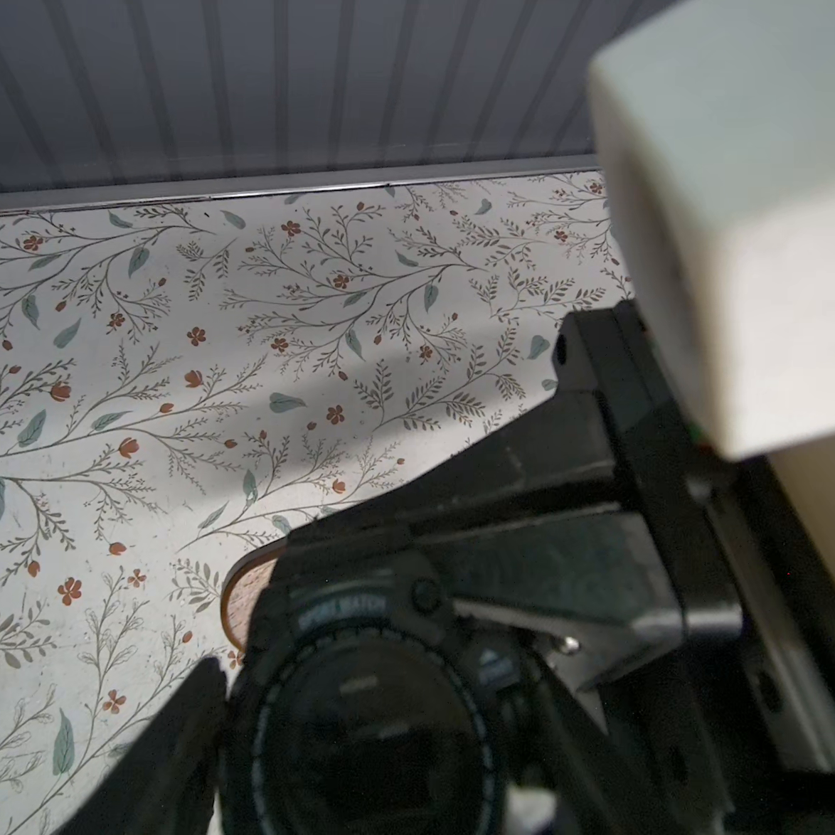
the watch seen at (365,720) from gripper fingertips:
2.4 cm
